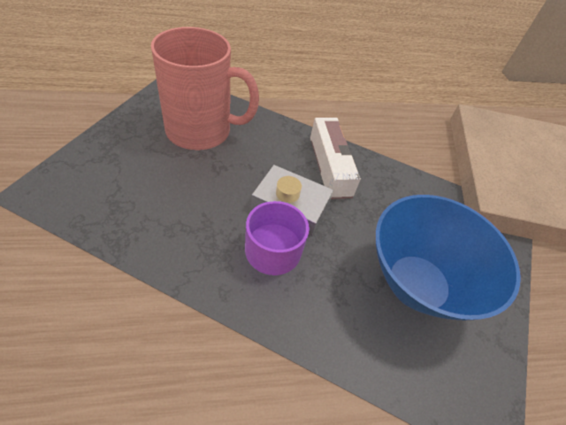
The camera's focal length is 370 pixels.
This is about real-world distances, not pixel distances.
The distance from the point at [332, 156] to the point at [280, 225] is 0.099 meters.
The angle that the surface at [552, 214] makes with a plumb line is 90°.
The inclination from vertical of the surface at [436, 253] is 32°.
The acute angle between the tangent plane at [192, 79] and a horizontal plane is 90°.
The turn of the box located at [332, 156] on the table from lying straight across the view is 81°.
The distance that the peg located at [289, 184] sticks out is 0.013 meters.
